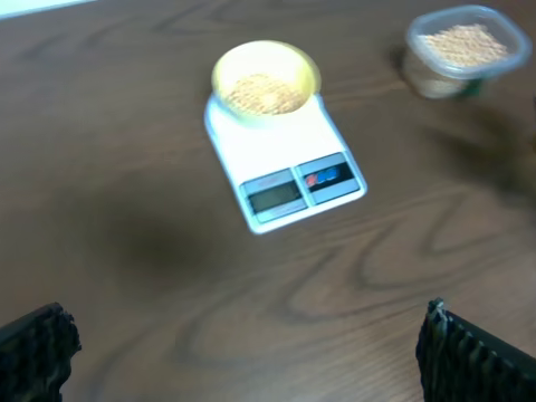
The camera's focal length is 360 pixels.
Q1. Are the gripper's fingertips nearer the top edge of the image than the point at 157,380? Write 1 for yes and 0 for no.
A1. 1.

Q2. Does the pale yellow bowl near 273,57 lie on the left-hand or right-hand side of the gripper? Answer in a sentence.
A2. From the hand's current position, the pale yellow bowl near 273,57 is to the right.

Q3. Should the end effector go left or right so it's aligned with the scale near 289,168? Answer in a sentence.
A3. Relative to the end effector, the scale near 289,168 falls on the right.

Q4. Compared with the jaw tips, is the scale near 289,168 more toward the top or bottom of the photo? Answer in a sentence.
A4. The scale near 289,168 is closer to the top edge than the jaw tips.

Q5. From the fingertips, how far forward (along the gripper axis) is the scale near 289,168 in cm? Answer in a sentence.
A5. In the pointing direction, the distance still to close between the jaws and the scale near 289,168 is 34.2 centimeters.

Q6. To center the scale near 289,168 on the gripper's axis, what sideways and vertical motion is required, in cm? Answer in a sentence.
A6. The alignment correction needed for the scale near 289,168 in the gripper's own frame is 4.8 centimeters to the right and 8.5 centimeters down.

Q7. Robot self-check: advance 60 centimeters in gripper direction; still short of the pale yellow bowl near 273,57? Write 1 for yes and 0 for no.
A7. 0

